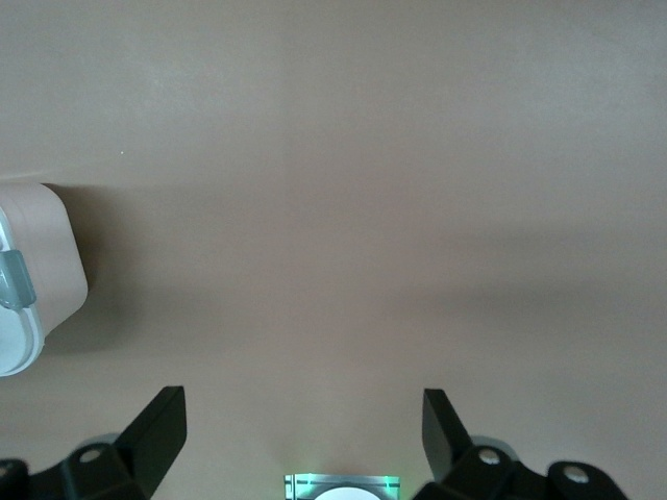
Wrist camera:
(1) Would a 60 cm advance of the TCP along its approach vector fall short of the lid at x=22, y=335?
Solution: Nope
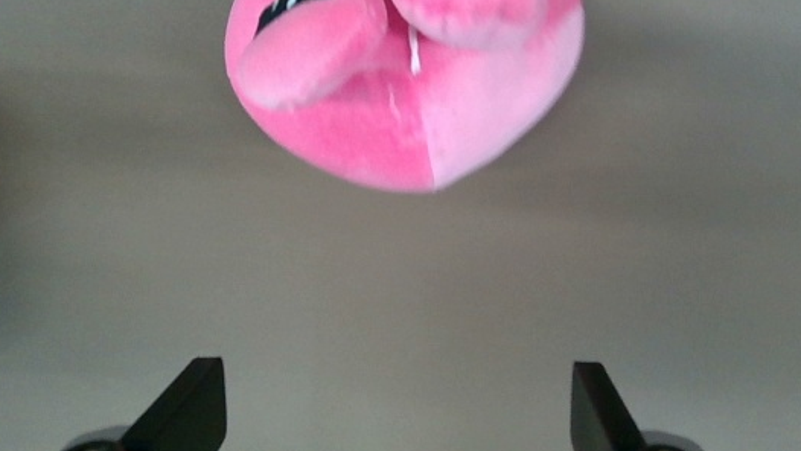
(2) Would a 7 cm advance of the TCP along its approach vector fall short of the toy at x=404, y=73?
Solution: Yep
